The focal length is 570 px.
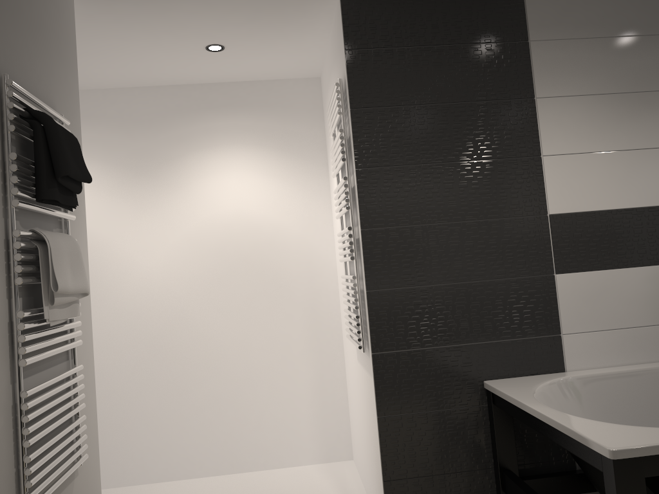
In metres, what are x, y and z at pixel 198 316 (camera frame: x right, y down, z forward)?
(-0.84, 0.57, 3.67)

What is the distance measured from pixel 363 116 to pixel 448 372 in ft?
4.04

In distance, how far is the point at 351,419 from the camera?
359 centimetres

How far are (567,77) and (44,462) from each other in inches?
105

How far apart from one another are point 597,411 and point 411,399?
816mm

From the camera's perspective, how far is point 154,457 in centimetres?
358

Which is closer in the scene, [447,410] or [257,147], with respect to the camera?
[447,410]

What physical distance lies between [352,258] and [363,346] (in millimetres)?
407

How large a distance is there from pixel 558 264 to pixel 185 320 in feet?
7.43

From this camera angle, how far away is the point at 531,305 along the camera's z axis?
2638mm

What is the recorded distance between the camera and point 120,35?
9.67 feet

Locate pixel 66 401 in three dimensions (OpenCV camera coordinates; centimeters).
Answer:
(-93, 62, 202)

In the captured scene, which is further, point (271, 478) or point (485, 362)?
point (271, 478)

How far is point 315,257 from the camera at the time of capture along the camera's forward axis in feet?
12.3

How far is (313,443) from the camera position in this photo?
367cm

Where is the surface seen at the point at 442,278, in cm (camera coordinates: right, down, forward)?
(52, 23, 261)

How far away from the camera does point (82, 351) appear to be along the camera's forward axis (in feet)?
7.29

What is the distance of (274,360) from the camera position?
3.69 m

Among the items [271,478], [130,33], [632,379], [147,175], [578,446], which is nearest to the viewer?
[578,446]

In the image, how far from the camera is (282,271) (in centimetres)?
373

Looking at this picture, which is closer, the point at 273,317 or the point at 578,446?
the point at 578,446

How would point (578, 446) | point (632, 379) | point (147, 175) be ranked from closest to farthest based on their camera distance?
point (578, 446) → point (632, 379) → point (147, 175)

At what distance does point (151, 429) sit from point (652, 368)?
2838mm
